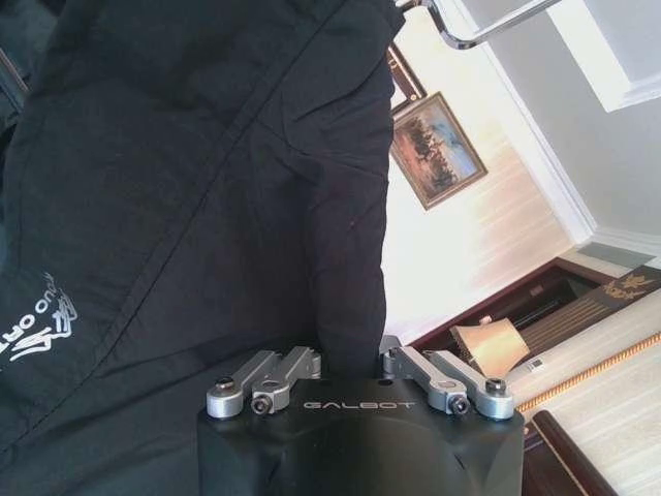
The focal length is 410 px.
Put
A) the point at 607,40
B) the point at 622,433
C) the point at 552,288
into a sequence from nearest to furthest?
the point at 622,433 < the point at 607,40 < the point at 552,288

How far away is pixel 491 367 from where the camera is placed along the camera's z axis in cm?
224.0

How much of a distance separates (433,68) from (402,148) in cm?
70.6

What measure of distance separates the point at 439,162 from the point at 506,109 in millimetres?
707

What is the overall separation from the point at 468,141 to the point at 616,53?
4.181 ft

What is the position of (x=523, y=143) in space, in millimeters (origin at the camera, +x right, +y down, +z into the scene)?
(1688, -923, 3437)

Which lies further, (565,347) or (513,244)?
(513,244)

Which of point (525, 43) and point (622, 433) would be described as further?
point (525, 43)

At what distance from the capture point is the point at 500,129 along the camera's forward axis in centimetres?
344.1

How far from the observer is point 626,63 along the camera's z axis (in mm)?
2265

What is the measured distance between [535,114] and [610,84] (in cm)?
91.7

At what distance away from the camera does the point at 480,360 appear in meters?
2.248

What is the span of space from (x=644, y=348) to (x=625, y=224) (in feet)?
4.625

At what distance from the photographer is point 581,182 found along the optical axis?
3.261 meters

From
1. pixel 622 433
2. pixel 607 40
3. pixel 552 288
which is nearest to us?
pixel 622 433

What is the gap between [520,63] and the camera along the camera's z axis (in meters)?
3.027

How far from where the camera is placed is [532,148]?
11.271 ft

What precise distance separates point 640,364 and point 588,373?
0.233 metres

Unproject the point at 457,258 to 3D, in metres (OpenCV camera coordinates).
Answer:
(1.183, 0.072, 3.645)

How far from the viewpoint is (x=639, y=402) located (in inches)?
69.27

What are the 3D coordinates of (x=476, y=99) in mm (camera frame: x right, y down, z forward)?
(1284, -1288, 3424)

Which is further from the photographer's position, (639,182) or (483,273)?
(483,273)

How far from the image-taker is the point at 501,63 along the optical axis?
3291 mm
